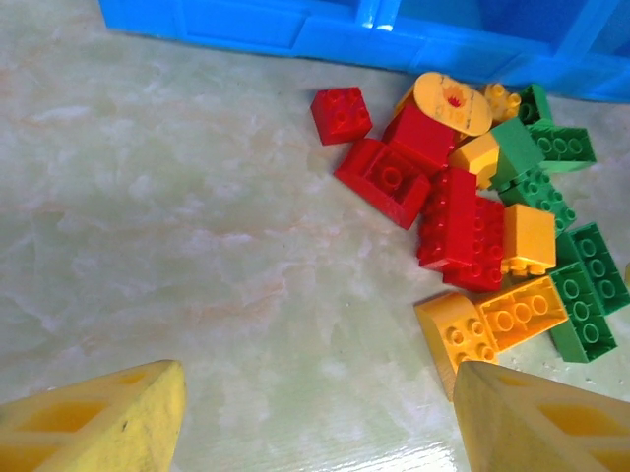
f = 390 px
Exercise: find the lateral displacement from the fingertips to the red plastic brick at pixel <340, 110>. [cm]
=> 1.2 cm right, more or less.
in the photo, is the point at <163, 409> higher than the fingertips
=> No.
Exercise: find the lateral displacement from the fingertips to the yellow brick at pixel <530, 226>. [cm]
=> 14.1 cm right, more or less.
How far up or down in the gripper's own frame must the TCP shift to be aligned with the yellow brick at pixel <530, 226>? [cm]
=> Go 4.9 cm down.
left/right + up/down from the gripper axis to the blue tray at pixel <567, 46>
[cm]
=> Shift 17.2 cm right and 5.7 cm up.
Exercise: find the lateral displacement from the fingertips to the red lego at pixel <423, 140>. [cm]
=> 6.7 cm right, more or less.
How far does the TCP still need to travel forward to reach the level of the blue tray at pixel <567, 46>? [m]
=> 0.235 m.
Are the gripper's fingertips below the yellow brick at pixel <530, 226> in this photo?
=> Yes.
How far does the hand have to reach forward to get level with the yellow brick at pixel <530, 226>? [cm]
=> Close to 16.4 cm.
